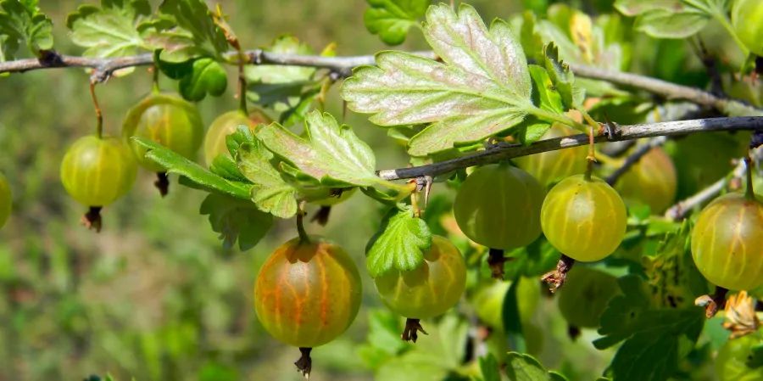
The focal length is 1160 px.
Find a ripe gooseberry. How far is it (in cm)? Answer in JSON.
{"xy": [307, 294], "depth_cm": 19.3}
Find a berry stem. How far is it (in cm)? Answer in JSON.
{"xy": [97, 111], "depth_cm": 23.5}
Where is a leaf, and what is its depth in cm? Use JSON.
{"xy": [324, 151], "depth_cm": 18.8}
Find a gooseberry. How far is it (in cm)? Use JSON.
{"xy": [499, 207], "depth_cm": 19.3}
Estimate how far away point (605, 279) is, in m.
0.240
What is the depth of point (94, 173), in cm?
23.1
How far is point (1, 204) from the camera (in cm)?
21.7
